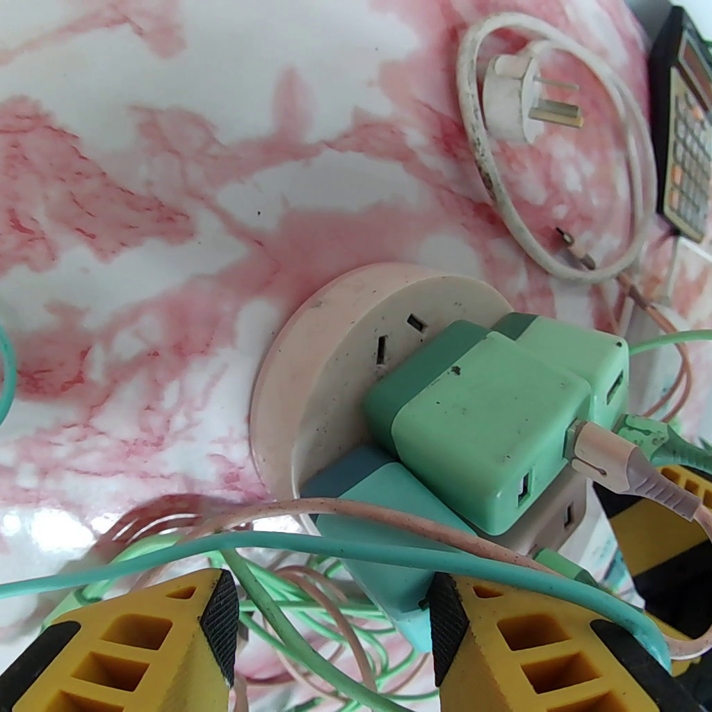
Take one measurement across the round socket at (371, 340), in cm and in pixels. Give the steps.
True span ≈ 7.8 cm
Opposite edges: (251, 451), (445, 272)
Apparent span = √((445 − 251)² + (451 − 272)²) = 264 px
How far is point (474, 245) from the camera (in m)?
0.173
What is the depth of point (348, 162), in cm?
13.7
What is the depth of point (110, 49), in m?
0.091
